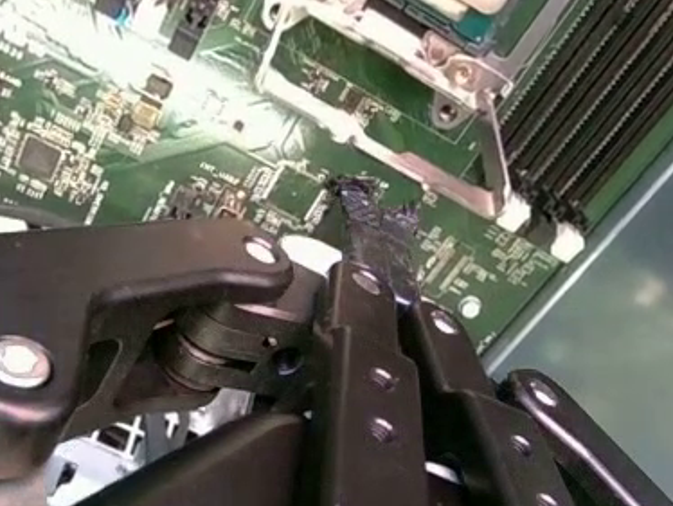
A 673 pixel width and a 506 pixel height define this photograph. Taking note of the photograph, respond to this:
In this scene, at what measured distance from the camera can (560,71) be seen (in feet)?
0.673

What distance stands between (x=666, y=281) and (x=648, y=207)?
3.0 cm

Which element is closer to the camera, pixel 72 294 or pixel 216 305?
pixel 72 294

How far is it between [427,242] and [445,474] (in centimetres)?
14.5

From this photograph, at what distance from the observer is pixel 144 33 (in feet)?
0.597

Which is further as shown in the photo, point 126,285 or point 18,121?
point 18,121

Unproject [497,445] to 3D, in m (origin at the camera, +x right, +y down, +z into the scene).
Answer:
(0.021, 0.025, 0.092)

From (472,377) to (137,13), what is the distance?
12.6 cm

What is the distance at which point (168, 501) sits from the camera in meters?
0.066

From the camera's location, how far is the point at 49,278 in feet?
0.271

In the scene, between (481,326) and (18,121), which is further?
(481,326)

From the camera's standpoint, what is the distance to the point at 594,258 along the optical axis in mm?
229

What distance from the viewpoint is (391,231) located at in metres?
0.159

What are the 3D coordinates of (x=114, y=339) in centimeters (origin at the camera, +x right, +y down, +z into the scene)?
(-3.0, 1.2, 9.6)

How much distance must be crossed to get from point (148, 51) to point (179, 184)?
4.1 cm

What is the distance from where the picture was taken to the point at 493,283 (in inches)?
9.55

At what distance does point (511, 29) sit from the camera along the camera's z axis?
0.655 feet
